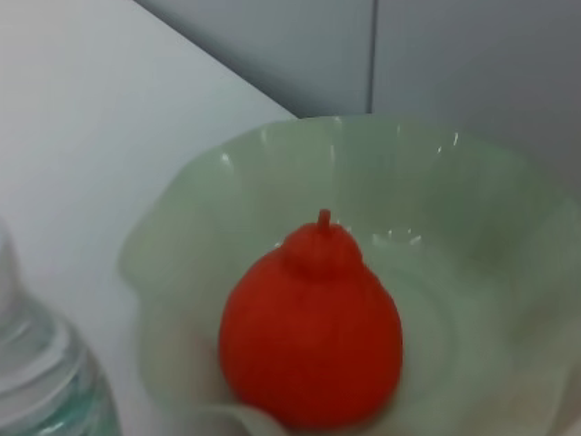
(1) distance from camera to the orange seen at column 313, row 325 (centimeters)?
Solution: roughly 34.7 cm
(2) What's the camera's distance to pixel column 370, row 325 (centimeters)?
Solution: roughly 35.5 cm
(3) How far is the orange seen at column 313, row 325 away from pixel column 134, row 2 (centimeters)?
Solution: roughly 39.7 cm
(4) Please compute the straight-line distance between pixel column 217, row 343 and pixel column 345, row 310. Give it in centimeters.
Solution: roughly 7.7 cm
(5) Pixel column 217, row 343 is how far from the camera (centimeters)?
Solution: roughly 39.8 cm
